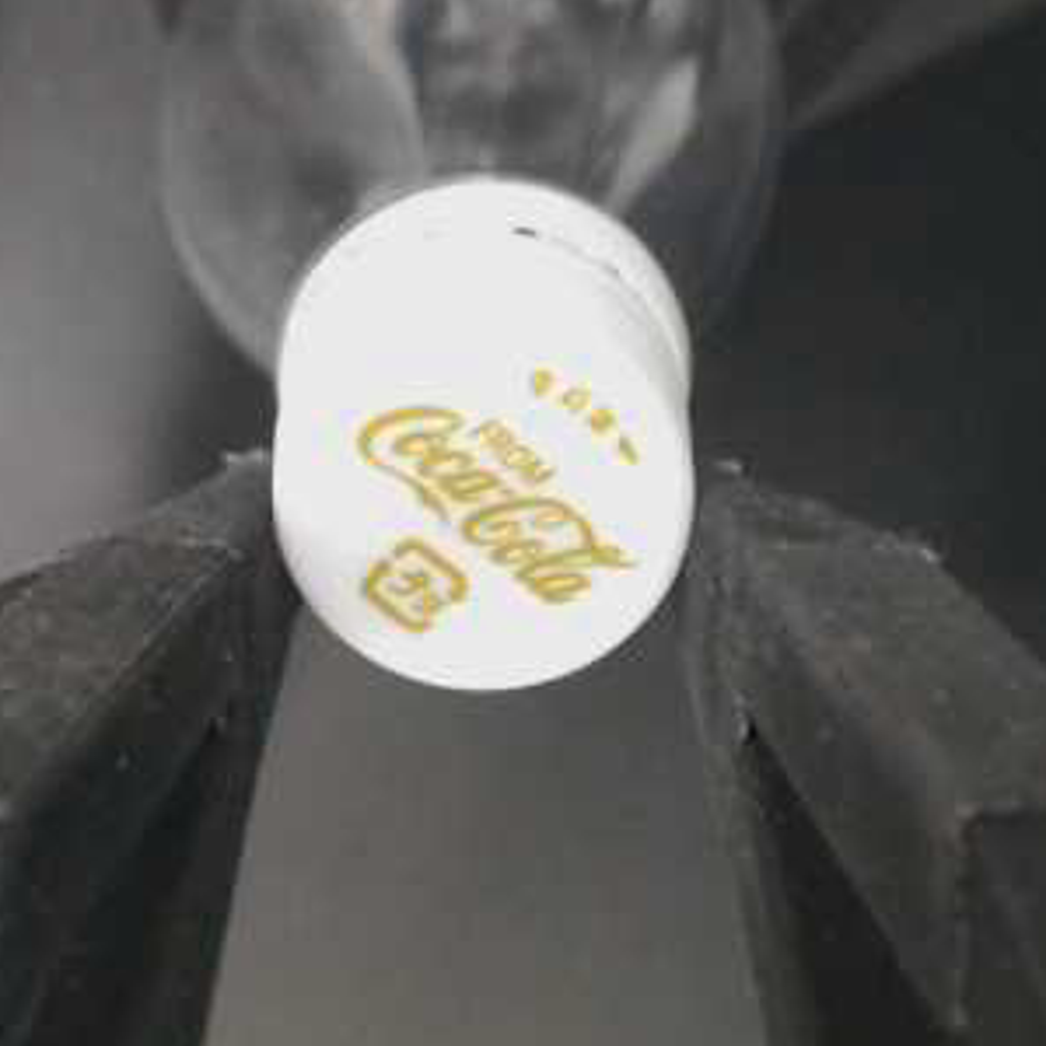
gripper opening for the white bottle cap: 1.2in
